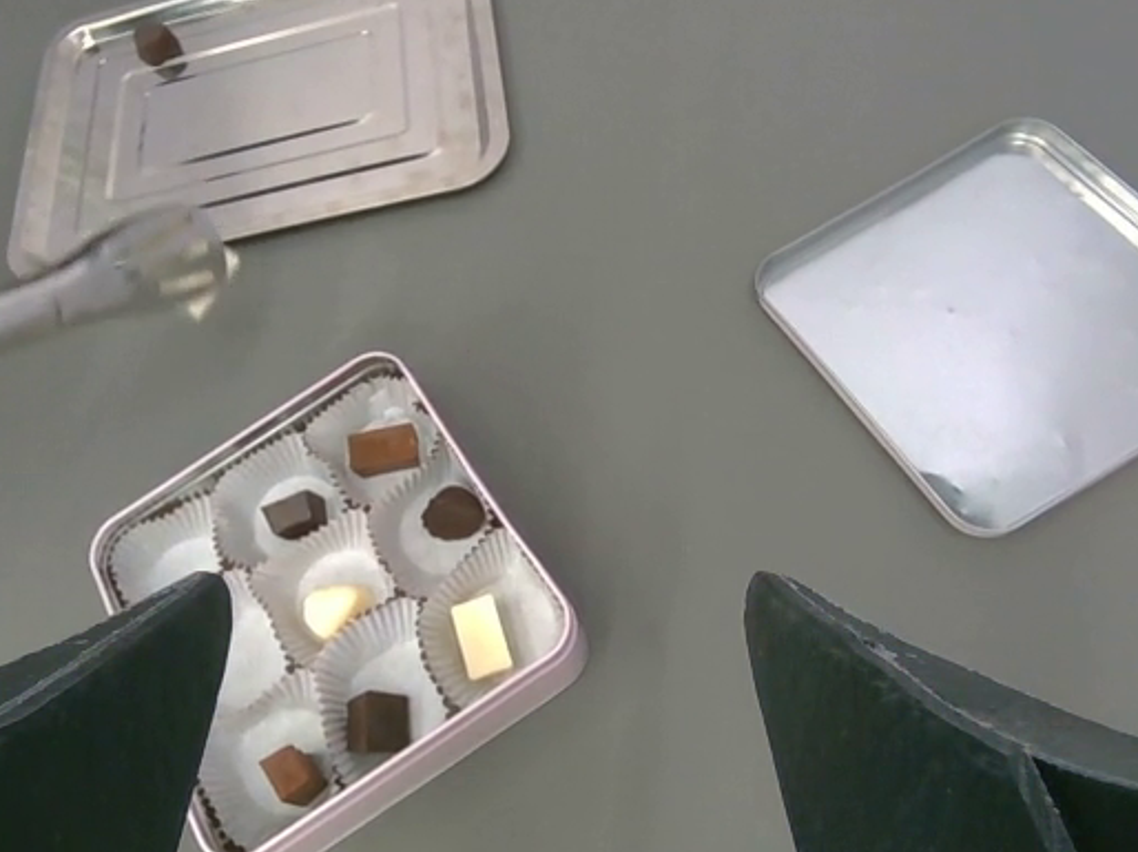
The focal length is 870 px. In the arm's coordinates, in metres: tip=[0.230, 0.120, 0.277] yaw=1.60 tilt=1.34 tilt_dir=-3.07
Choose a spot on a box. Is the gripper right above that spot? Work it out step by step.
Box: at (488, 589)
Where the gripper would land: (611, 780)
Gap right in the picture ≈ -0.054 m
Gap up in the picture ≈ 0.086 m
Picture right, in the arm's axes = (cos(yaw), sin(yaw)) = (cos(1.60), sin(1.60)) = (-0.029, 1.000)
Picture up, in the arm's axes = (-sin(yaw), cos(yaw)) = (-1.000, -0.029)
Move = gap right × picture right + gap up × picture up = -0.054 × (-0.029, 1.000) + 0.086 × (-1.000, -0.029) = (-0.084, -0.056) m
Target = tip + move = (0.230, 0.120) + (-0.084, -0.056) = (0.146, 0.064) m
Length of the move = √((-0.084)² + (-0.056)²) = 0.101 m
Lined up (within 0.02 m)? 0.101 ≥ 0.02, so no
